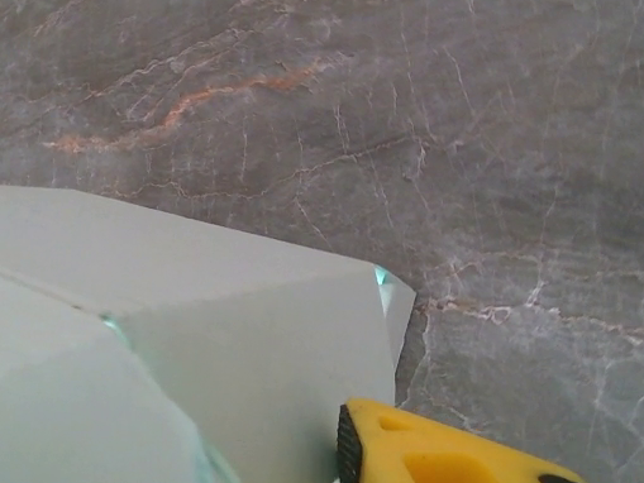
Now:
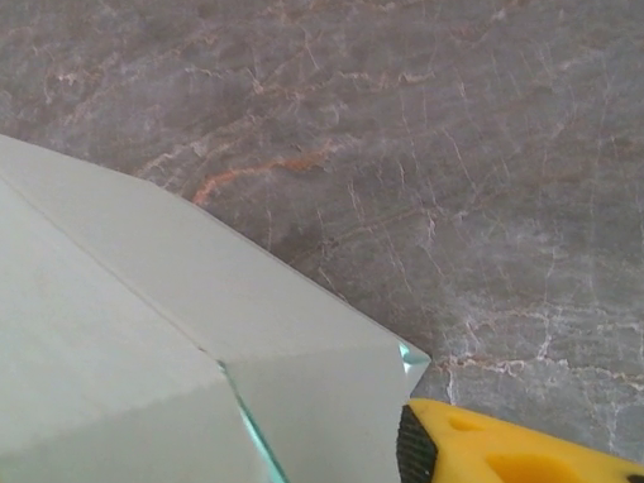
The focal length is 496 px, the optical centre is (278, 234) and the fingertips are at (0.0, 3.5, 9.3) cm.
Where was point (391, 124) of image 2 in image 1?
[388, 41]
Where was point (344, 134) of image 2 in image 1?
[335, 52]
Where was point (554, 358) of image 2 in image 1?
[545, 306]
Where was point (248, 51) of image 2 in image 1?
out of view
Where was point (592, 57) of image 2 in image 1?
out of view
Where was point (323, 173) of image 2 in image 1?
[307, 94]
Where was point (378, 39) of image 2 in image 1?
out of view
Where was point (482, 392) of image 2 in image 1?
[461, 340]
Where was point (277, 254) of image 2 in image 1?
[249, 183]
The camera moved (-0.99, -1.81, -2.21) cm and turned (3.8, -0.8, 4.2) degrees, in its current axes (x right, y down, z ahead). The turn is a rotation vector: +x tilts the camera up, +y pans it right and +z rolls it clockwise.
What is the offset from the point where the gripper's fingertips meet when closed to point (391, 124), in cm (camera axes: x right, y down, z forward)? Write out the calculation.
Match in image 1: (388, 41)
Lens distortion: small
Without the rotation = (388, 41) rotated by (-3.8, 0.8, -4.2) degrees = (380, 70)
Disparity in y = 70 − 124 = -54 px
Pixels from centre = 70 − 234 = -164 px
Depth = (focal length × move down − pixels from centre × move ahead) ÷ disparity = (496 × (-1.81) − (-164) × (-2.21)) ÷ (-54) = (-897.76 − 362.44) ÷ (-54) = -1260.2 ÷ (-54) = 23.3 cm
Right of the camera = (x − centre x) × depth ÷ focal length = (391 − 278) × 23.3 ÷ 496 = 5.3 cm
Down from the camera = (y − centre y) × depth ÷ focal length = (124 − 234) × 23.3 ÷ 496 = -5.2 cm
From the fingertips = (right, down, depth) − fingertips = (5.3, -5.2, 23.3) − (0.0, 3.5, 9.3) = (5.3, -8.7, 14.0) cm
Between the fingers? no
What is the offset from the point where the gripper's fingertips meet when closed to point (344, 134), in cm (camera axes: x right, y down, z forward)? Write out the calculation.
Match in image 1: (335, 52)
Lens distortion: small
Without the rotation = (335, 52) rotated by (-3.8, 0.8, -4.2) degrees = (329, 84)
Disparity in y = 84 − 134 = -50 px
Pixels from centre = 84 − 234 = -150 px
Depth = (focal length × move down − pixels from centre × move ahead) ÷ disparity = (496 × (-1.81) − (-150) × (-2.21)) ÷ (-50) = (-897.76 − 331.5) ÷ (-50) = -1229.26 ÷ (-50) = 24.6 cm
Right of the camera = (x − centre x) × depth ÷ focal length = (344 − 278) × 24.6 ÷ 496 = 3.3 cm
Down from the camera = (y − centre y) × depth ÷ focal length = (134 − 234) × 24.6 ÷ 496 = -5.0 cm
From the fingertips = (right, down, depth) − fingertips = (3.3, -5.0, 24.6) − (0.0, 3.5, 9.3) = (3.3, -8.5, 15.3) cm
Between the fingers? no
